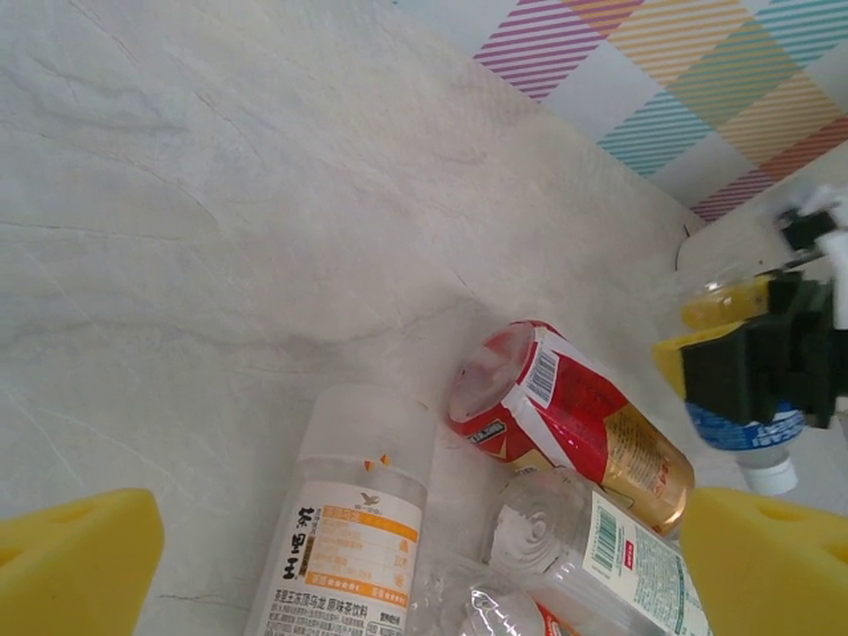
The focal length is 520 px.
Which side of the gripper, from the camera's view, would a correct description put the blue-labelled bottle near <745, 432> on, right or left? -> right
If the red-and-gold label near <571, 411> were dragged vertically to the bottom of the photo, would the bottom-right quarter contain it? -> yes
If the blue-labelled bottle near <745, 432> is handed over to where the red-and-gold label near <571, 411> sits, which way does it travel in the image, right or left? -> left
